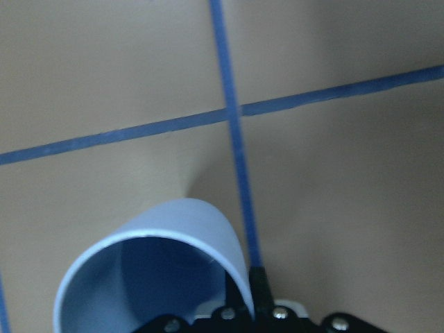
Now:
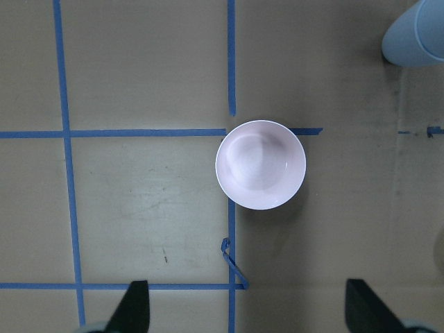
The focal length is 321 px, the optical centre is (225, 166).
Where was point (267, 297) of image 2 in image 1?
out of view
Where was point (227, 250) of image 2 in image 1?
out of view
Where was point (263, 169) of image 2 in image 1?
out of view
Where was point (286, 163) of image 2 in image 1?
out of view
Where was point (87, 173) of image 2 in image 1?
out of view
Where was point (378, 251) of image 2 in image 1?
out of view
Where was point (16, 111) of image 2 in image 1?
out of view
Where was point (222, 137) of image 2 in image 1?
out of view
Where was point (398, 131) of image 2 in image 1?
out of view
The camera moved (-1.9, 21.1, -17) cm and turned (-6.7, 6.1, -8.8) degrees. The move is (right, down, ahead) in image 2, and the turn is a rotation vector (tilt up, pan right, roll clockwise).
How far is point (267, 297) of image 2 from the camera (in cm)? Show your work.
Match in image 1: out of view, so can't triangulate
Depth by eye: about 50.3 cm
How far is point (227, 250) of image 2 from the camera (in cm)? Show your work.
Match in image 1: out of view, so can't triangulate
Depth by eye: about 49.1 cm
